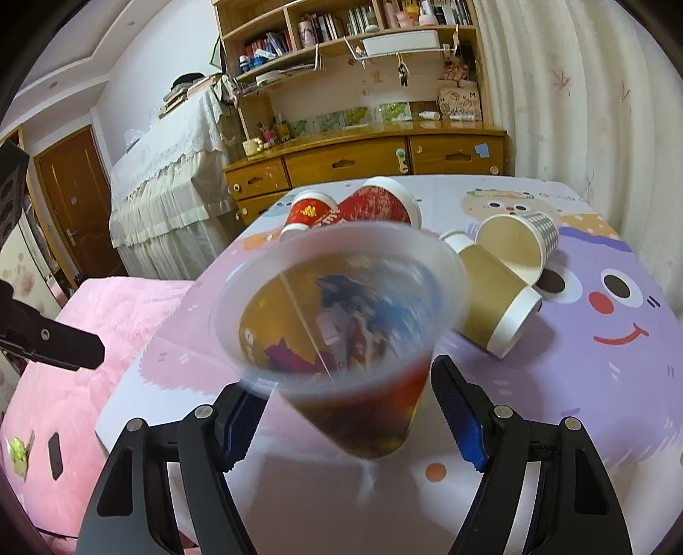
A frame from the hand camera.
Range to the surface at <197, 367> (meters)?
I'd say 0.230 meters.
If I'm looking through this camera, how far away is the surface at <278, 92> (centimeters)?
About 120.5 centimeters.
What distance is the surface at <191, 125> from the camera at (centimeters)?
Its depth is about 100.0 centimeters.
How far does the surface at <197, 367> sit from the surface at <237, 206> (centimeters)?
Around 130.6 centimeters.
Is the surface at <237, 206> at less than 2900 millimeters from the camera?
Yes.
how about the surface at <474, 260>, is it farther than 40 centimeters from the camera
No.
